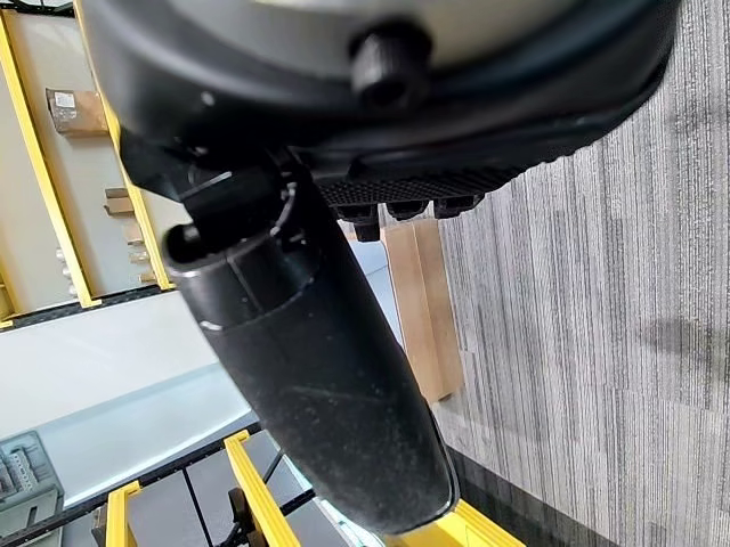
Measured in 3D, the distance from point (452, 403) to point (608, 503) is 42.3 centimeters.
The estimated depth of point (290, 374) from the camera is 6.1 centimeters.
Point (452, 403) is at a depth of 103.9 centimeters.
Point (542, 141) is at a depth of 5.9 centimeters.
Out of point (608, 503) and point (704, 352), the one further from the camera is point (608, 503).
The actual distance between point (641, 120) and point (704, 352) is close to 34.7 centimeters.
